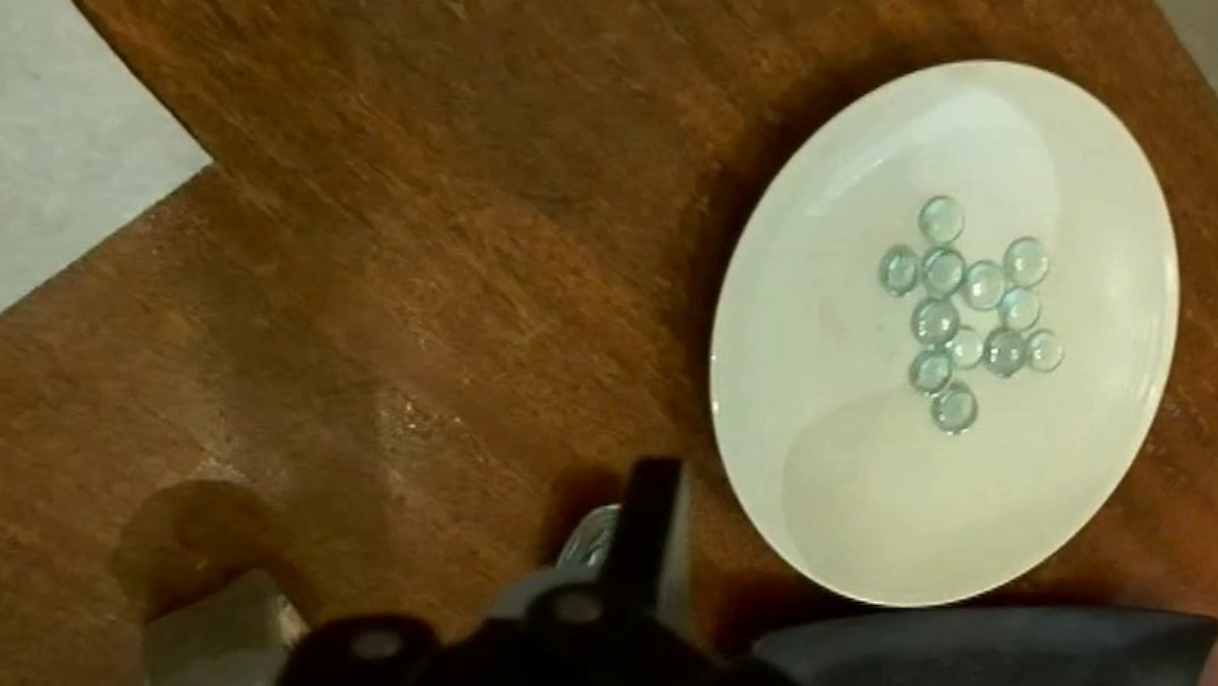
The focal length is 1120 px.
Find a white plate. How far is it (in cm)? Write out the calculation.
Position in the image: (909, 510)
Edge pixels: (831, 588), (1058, 77)
Apparent span = √((1058 - 831)² + (588 - 77)²) = 559 px
Actual span ≈ 21.6 cm
Distance from the camera = focal length × actual span / apparent span = 1120 × 21.6 / 559 = 43.3 cm
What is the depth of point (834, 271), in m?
0.432
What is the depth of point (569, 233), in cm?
39.1
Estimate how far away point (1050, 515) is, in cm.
49.1
